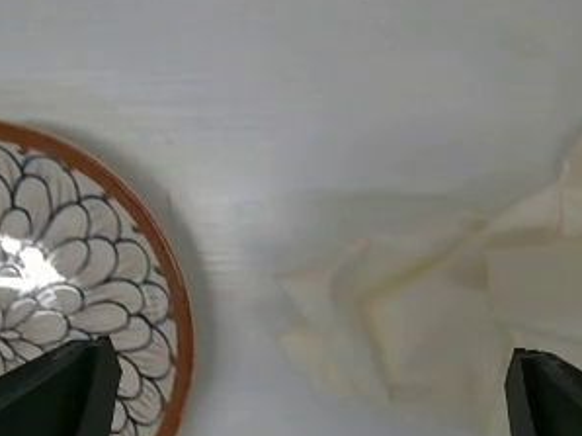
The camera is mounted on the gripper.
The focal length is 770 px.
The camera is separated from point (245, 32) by 0.39 metres.
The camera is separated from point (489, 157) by 0.38 metres.
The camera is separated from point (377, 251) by 0.36 metres.
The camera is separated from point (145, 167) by 0.39 metres.
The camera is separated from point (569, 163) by 0.36 metres.
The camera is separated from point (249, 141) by 0.39 metres.
